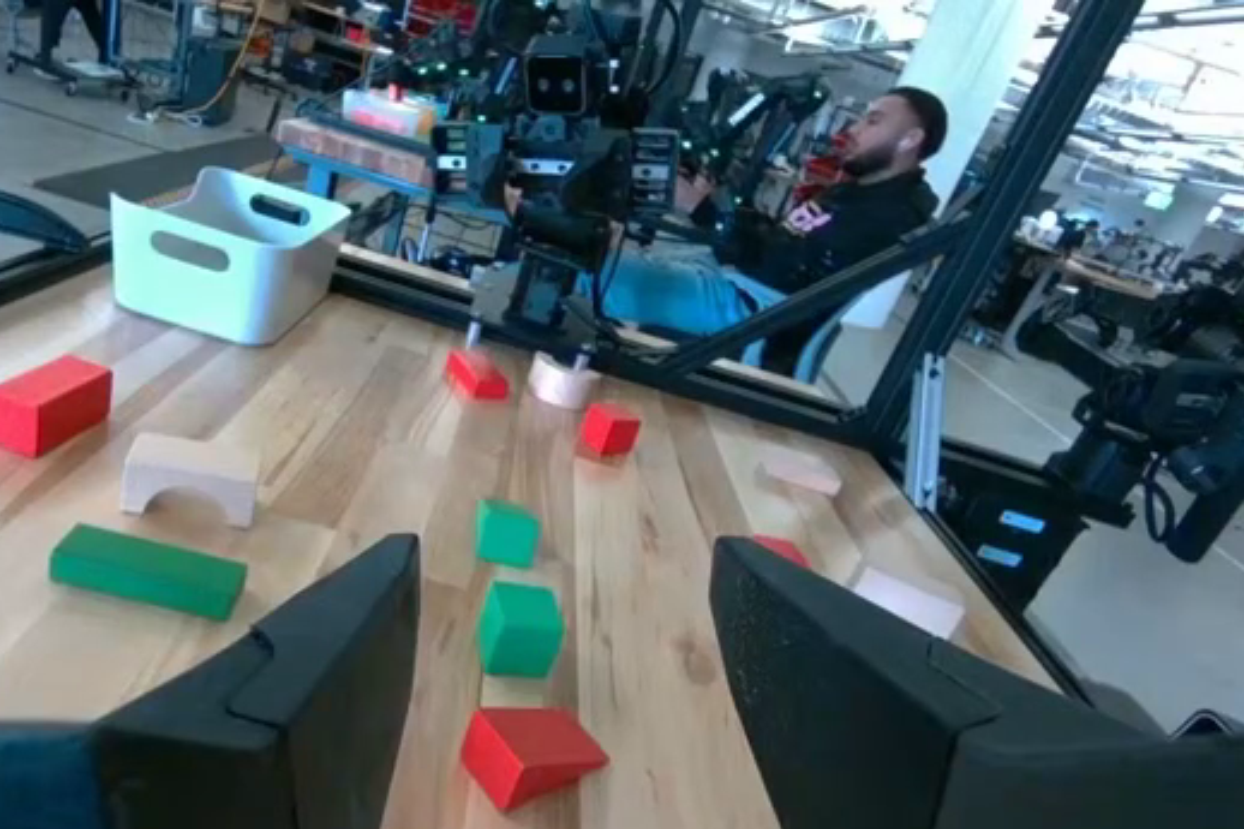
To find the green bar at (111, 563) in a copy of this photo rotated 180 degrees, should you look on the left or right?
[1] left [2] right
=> [2] right
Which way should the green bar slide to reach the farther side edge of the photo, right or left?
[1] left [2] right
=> [2] right
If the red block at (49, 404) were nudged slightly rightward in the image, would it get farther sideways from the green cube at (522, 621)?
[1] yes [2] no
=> [2] no
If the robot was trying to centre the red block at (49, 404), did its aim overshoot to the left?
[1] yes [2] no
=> [2] no
